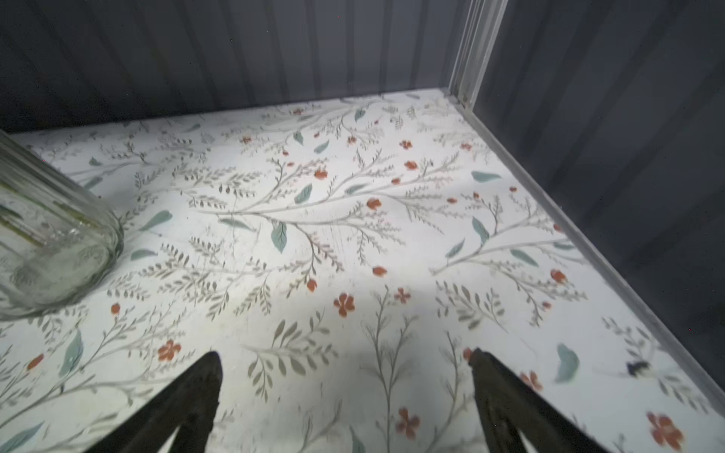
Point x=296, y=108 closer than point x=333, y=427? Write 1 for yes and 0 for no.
0

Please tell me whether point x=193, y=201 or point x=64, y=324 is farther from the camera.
point x=193, y=201

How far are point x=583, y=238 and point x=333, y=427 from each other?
32.5 cm

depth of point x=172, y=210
26.5 cm

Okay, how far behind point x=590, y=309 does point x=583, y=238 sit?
10.1 cm

